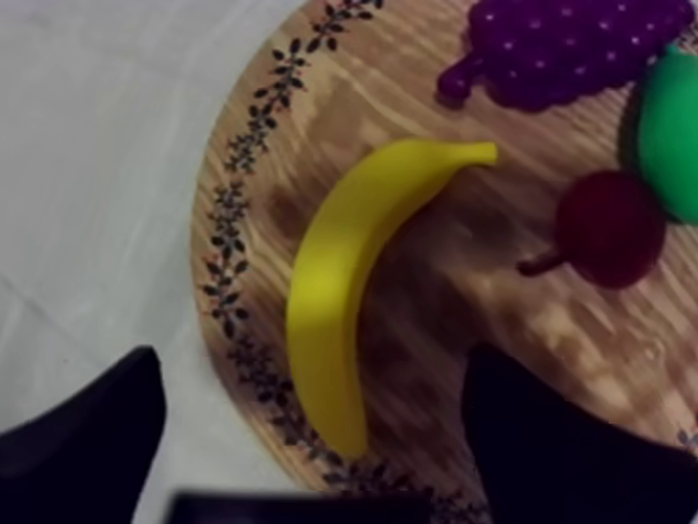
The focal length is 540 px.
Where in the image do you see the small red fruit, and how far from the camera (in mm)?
(610, 227), 188 mm

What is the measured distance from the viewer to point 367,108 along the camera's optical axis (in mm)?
256

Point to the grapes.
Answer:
[567,45]

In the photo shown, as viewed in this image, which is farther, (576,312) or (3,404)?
(3,404)

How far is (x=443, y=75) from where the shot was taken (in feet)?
0.71

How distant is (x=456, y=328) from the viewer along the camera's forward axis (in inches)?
9.39

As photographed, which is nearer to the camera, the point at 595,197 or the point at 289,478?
the point at 595,197

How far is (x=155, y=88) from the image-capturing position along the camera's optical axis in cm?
29.1

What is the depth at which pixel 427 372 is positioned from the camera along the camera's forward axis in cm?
23.9

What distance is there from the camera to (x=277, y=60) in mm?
266

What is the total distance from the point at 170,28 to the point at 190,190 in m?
0.11

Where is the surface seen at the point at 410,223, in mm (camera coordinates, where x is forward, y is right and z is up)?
(248, 28, 18)

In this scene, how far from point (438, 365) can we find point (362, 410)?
1.58 inches

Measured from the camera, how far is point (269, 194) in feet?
0.85

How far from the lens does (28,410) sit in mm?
291

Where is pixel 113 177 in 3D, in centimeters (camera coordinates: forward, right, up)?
(29.1, -13.6, 4.9)

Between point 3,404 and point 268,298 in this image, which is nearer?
point 268,298

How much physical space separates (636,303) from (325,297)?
13.8cm

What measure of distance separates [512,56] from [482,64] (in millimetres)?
15
